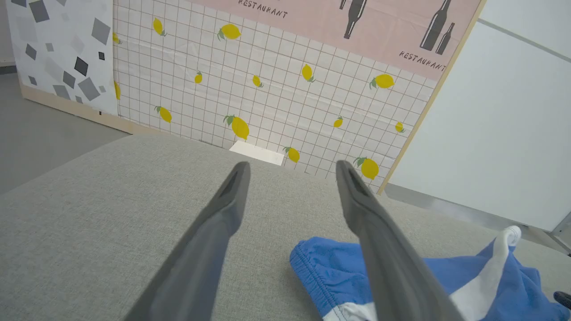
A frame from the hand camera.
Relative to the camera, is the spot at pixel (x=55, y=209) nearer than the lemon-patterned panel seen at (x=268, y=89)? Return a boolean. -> true
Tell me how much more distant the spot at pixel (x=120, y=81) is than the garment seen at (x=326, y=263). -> 0.71 m
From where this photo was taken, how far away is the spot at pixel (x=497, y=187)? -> 1.07 m
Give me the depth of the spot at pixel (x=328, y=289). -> 0.19 m
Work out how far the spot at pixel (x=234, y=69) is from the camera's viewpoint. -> 0.84 m
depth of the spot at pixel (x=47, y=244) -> 0.19 m
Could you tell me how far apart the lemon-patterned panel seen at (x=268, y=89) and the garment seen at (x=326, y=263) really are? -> 0.74 m
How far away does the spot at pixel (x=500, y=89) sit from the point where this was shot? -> 0.89 m
